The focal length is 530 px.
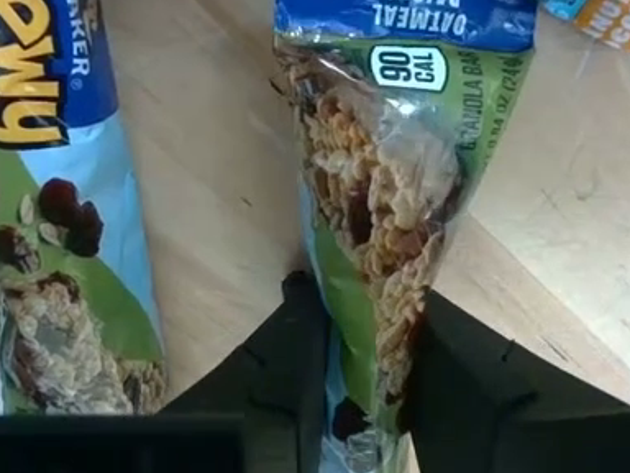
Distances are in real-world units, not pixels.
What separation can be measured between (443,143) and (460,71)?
11mm

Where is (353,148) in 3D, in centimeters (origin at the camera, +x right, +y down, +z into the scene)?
(0.5, -1.2, 7.6)

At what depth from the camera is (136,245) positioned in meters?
0.097

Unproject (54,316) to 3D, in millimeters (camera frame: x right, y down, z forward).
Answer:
(-43, 13, 89)

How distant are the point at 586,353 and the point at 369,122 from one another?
0.077 meters

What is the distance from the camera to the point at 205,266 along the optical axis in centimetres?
10.8

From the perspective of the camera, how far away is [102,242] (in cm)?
8.9

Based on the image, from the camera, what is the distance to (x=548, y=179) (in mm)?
98

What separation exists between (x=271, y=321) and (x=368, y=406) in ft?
0.074

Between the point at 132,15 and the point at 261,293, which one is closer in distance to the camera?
the point at 132,15

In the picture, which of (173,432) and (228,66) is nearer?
(173,432)

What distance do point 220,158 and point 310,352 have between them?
41 millimetres

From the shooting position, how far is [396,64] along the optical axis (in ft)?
0.244

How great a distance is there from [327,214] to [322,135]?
0.45 inches

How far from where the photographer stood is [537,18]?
84 mm

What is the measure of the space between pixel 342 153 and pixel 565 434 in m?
0.044

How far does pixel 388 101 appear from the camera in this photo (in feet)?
0.245

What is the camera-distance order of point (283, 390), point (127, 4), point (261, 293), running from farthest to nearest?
point (261, 293) → point (127, 4) → point (283, 390)

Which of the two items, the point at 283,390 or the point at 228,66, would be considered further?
the point at 228,66

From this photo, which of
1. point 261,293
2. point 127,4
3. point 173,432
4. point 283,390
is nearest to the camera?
point 173,432

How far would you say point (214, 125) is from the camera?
9.4cm

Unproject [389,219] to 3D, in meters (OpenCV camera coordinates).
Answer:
(0.011, -0.003, 0.078)

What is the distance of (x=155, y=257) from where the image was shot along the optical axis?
0.107 m
